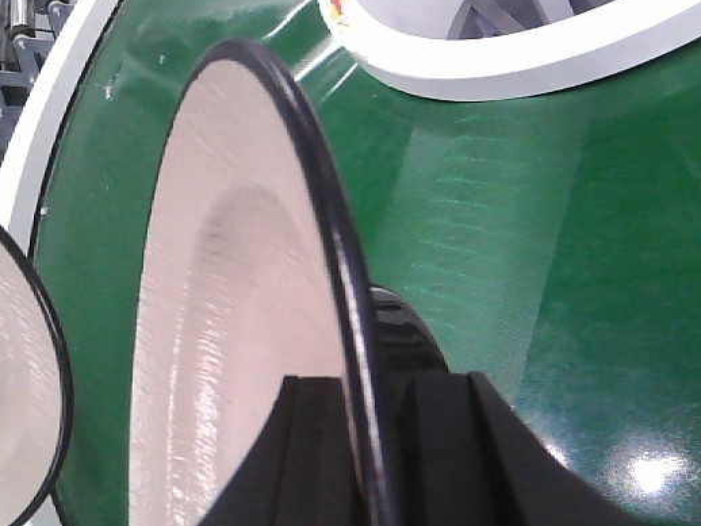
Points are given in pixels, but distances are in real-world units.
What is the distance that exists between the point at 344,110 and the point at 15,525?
443 millimetres

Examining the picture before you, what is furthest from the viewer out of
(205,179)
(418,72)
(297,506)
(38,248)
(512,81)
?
(38,248)

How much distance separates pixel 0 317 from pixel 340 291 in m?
0.297

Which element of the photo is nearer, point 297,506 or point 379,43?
point 297,506

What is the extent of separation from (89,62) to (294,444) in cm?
111.9

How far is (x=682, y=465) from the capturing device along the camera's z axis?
354mm

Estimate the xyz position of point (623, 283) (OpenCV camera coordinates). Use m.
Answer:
(0.171, 0.013, 0.417)

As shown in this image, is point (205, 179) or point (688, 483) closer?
point (205, 179)

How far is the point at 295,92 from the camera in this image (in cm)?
11.4

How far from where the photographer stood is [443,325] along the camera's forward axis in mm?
477

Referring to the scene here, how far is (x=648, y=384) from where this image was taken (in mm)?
382

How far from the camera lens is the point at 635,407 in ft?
1.246

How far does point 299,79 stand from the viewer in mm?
727

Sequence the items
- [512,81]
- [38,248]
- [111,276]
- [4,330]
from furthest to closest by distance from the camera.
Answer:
[38,248] > [111,276] > [512,81] > [4,330]

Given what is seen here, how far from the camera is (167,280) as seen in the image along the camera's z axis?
0.772ft

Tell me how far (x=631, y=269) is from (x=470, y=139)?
17.9 cm

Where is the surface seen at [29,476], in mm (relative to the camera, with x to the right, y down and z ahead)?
(-161, 107, 348)

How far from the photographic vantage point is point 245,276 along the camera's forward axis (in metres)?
0.203

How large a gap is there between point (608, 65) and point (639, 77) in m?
0.026

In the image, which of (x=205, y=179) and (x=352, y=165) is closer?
(x=205, y=179)

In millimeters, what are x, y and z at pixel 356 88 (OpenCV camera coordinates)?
(6, -174, 659)

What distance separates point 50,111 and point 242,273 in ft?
3.174

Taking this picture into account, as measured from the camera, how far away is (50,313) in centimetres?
32.9
